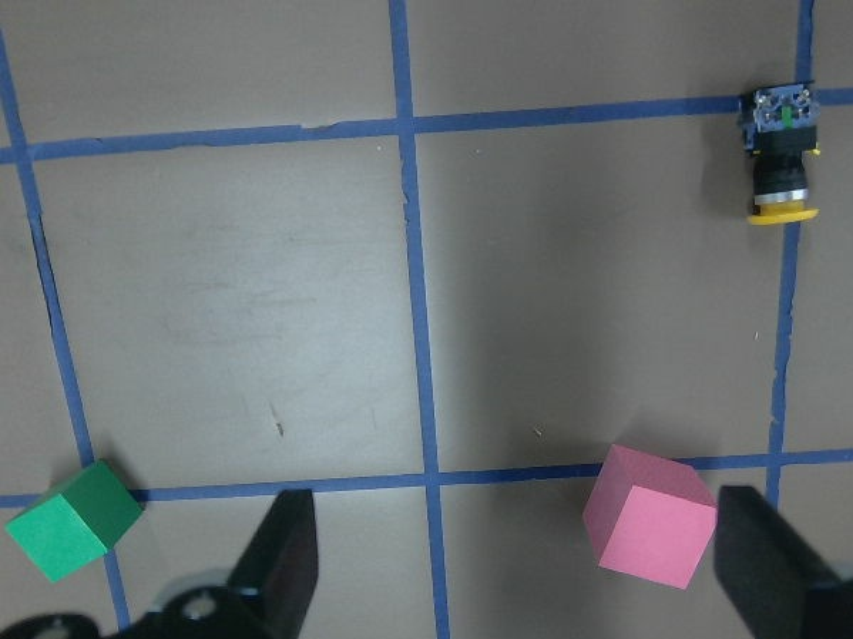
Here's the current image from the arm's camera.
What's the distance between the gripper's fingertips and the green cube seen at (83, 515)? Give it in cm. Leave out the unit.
36.6
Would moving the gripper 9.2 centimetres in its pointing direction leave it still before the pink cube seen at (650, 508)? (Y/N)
Y
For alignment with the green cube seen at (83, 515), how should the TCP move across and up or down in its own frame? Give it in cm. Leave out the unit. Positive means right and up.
[-25.7, -12.3]
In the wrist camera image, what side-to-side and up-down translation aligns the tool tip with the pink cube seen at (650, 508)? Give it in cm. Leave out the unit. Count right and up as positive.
[9.3, -11.1]
